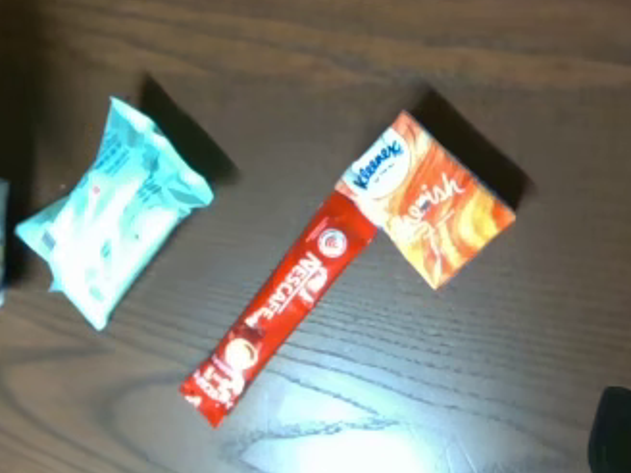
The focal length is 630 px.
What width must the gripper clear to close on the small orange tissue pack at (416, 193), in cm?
4.7cm.

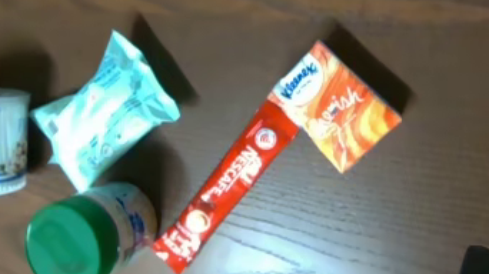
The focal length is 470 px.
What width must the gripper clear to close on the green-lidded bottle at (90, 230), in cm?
5.9cm.

